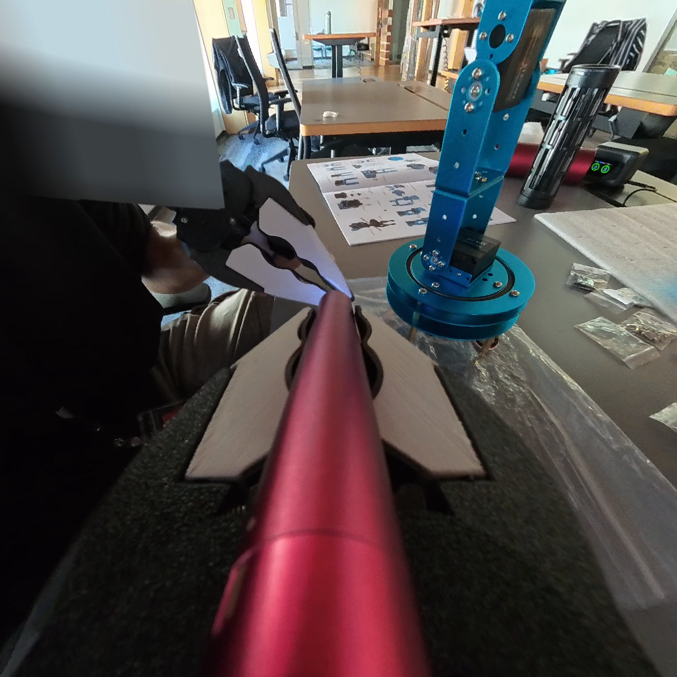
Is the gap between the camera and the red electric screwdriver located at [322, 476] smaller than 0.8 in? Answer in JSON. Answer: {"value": false}
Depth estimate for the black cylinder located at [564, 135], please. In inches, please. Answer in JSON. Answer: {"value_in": 16.9}
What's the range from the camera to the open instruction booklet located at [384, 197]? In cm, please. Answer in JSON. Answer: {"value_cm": 54.2}
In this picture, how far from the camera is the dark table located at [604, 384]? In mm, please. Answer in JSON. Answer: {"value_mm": 251}
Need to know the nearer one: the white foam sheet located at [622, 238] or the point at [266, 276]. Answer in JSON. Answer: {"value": "point at [266, 276]"}
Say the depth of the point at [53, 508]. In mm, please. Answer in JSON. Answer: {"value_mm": 238}
